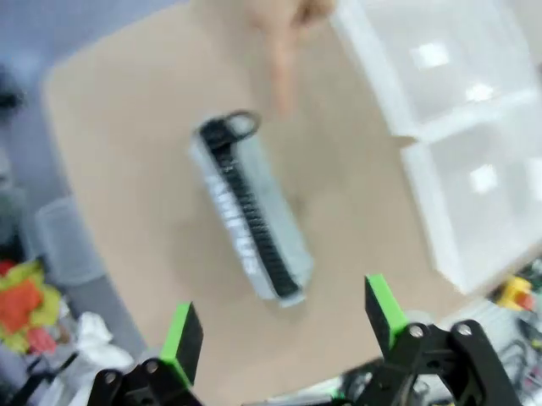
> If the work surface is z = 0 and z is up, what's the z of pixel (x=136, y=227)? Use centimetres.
0.0
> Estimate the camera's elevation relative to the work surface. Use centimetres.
38.1
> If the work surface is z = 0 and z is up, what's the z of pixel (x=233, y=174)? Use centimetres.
9.2
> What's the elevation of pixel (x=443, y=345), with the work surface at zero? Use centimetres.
30.5
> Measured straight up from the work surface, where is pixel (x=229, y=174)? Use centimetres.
9.3
